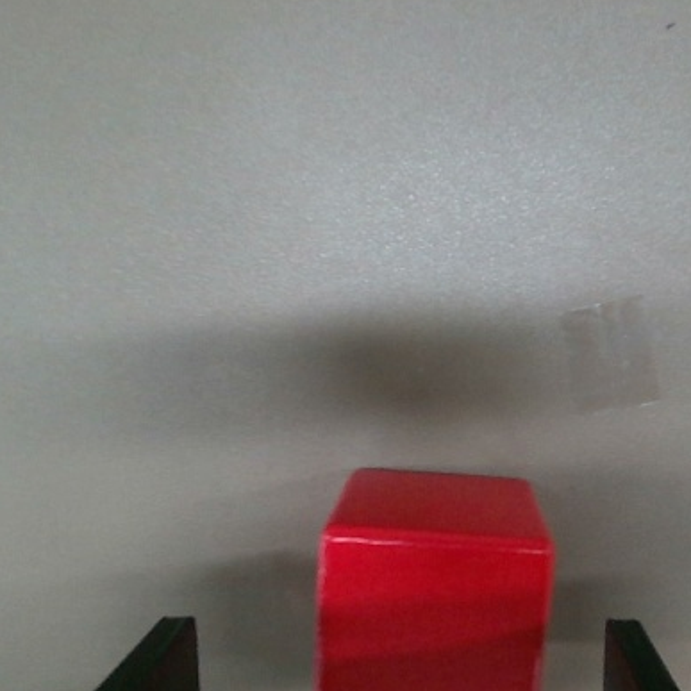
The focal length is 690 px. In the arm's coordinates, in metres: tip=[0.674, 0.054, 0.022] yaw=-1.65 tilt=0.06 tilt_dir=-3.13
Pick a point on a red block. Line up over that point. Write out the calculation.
Red block: pixel (436, 609)
Going straight down, the gripper lands at: (403, 635)
Offset right in the picture: about 0.009 m
Offset up in the picture: about 0.015 m
Picture right, in the arm's axes = (cos(yaw), sin(yaw)) = (cos(-1.65), sin(-1.65)) = (-0.079, -0.997)
Picture up, in the arm's axes = (-sin(yaw), cos(yaw)) = (0.997, -0.079)
Move = offset right * picture right + offset up * picture up = 0.009 * (-0.079, -0.997) + 0.015 * (0.997, -0.079) = (0.014, -0.010) m
Goal = tip + move = (0.674, 0.054) + (0.014, -0.010) = (0.688, 0.044) m
Length of the move = sqrt(0.014^2 + (-0.010)^2) = 0.017 m
Lined up to begin with (within 0.02 m)? 0.017 < 0.02, so yes
